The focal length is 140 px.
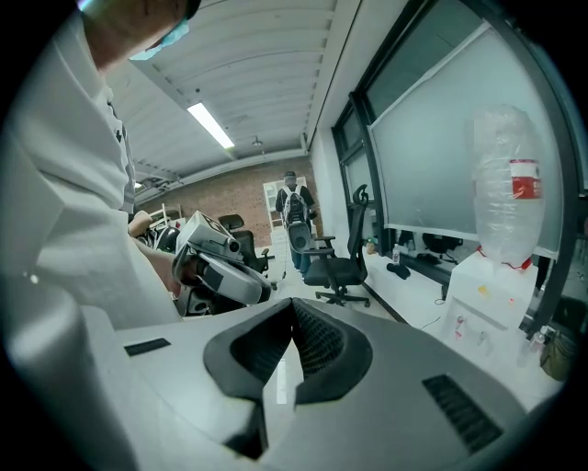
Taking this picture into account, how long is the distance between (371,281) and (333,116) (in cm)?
248.4

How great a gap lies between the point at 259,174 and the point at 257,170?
106mm

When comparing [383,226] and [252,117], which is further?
[252,117]

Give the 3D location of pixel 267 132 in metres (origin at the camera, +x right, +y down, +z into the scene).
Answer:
(-0.515, -2.070, 2.386)

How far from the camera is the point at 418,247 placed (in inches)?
43.64

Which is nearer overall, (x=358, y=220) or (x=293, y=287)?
(x=358, y=220)

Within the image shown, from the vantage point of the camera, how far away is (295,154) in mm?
2947

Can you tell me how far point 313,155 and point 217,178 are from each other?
2458 millimetres

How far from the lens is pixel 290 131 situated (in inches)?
96.88

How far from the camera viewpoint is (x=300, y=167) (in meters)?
3.179

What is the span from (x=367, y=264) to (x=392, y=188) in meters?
0.893

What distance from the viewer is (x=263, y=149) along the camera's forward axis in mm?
2984

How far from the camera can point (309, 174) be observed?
10.526 ft

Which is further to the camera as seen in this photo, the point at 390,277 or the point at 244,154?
the point at 244,154

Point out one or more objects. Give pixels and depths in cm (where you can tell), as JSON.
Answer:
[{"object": "office chair", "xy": [334, 262], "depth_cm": 135.8}, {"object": "standing person", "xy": [294, 212]}]

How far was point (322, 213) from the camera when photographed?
3.103m

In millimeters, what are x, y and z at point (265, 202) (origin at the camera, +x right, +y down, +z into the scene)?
(-673, -816, 3297)

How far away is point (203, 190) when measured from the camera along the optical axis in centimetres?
320.1
